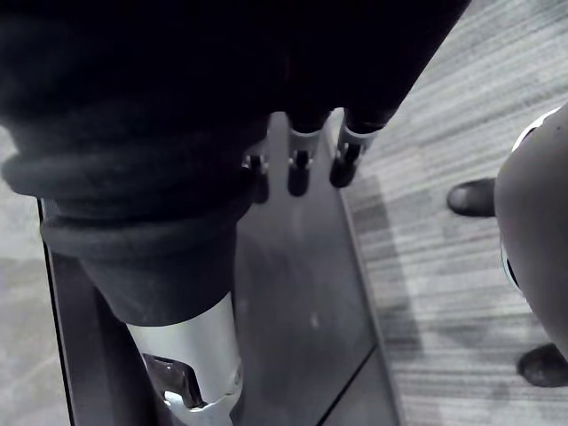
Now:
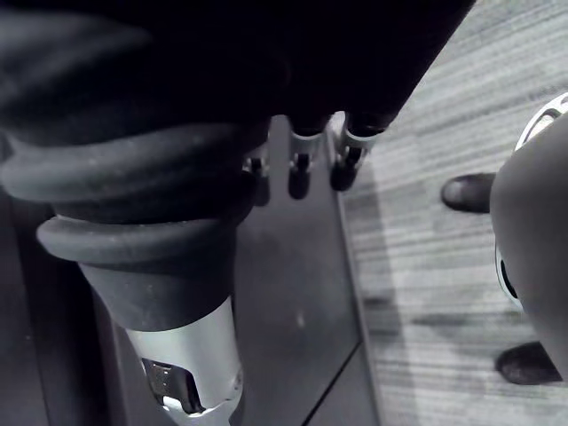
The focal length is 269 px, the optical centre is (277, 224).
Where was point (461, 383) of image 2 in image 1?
[485, 390]
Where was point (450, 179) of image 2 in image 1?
[455, 186]
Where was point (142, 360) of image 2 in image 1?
on the gripper
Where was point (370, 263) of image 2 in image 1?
[382, 271]
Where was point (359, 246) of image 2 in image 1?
[370, 255]
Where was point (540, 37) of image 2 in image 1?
[530, 48]
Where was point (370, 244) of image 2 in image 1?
[381, 253]
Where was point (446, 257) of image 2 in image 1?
[458, 262]
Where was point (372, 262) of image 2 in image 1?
[384, 270]
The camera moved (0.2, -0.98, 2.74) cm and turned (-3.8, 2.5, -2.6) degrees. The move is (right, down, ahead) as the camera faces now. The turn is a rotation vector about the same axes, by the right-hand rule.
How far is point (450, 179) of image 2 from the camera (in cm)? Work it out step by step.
Match in image 1: (455, 186)
Lens distortion: small
Without the rotation = (455, 186) rotated by (3.8, -2.5, 2.6) degrees = (442, 177)
Disparity in x = 442 - 450 = -8 px, too small to triangulate
Depth by eye: about 52.8 cm
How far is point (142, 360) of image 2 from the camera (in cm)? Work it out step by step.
Match in image 1: it moves with the camera, so can't triangulate
Depth by eye: about 7.0 cm
